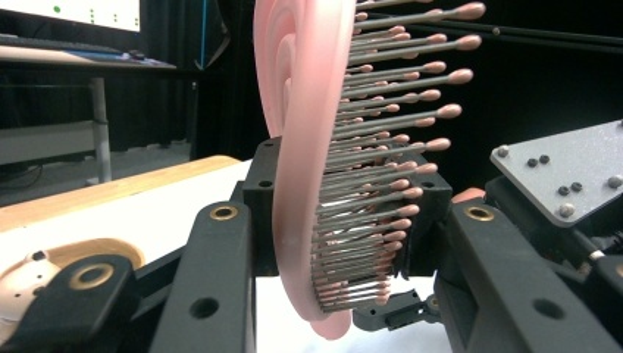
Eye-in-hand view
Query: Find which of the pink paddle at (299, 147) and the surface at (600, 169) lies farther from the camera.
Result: the surface at (600, 169)
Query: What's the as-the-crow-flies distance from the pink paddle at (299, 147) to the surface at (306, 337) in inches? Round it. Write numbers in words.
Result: ten inches
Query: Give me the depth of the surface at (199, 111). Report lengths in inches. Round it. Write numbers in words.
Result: fifty-seven inches
